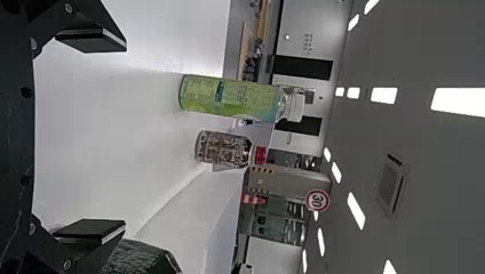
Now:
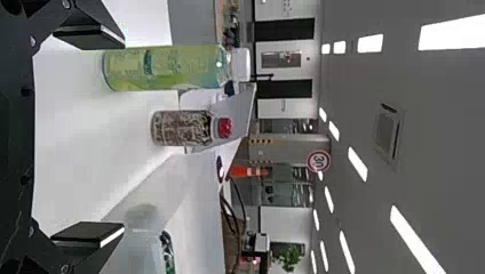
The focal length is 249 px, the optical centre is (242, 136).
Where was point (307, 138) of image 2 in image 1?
[307, 175]
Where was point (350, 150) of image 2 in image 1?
[350, 195]
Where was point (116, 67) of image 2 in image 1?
[191, 91]
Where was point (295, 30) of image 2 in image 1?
[312, 69]
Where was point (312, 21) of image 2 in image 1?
[330, 63]
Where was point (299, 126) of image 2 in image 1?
[301, 161]
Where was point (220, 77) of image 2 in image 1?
[277, 114]
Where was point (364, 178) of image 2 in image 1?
[360, 226]
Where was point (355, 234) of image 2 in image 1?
out of view
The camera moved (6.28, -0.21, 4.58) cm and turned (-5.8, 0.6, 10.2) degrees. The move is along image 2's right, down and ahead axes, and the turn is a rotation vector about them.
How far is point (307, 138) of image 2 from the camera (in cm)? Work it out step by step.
In image 1: (307, 175)
Lens distortion: small
Without the rotation = (307, 175) rotated by (5.8, -0.6, -10.2) degrees = (307, 138)
Parallax in x = 307 - 307 = 0 px, too small to triangulate
Estimated depth ≈ 847.0 cm
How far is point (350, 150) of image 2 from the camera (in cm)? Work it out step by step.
In image 1: (350, 195)
Lens distortion: small
Without the rotation = (350, 195) rotated by (5.8, -0.6, -10.2) degrees = (352, 150)
Parallax in x = 352 - 350 = 2 px, too small to triangulate
Estimated depth ≈ 587.6 cm
